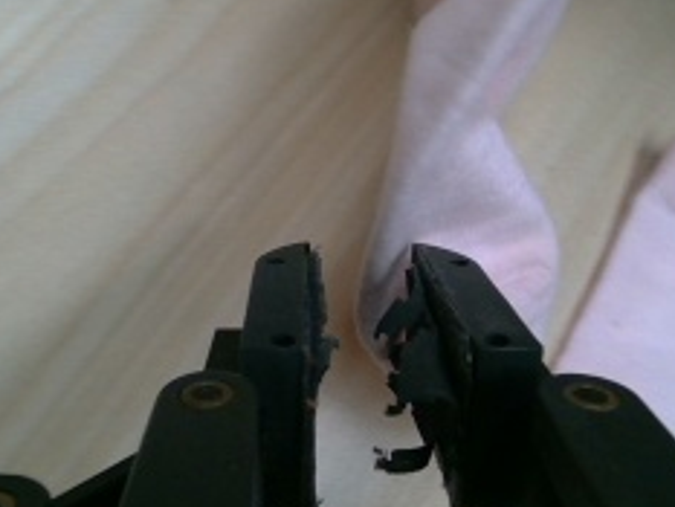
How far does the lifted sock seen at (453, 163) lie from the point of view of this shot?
13.1 centimeters
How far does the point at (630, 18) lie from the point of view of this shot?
19.4 centimeters
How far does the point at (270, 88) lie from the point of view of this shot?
14.0 centimeters
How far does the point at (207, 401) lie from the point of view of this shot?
6.8 centimeters
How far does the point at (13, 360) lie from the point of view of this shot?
11.0 centimeters
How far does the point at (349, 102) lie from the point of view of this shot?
14.8 centimeters
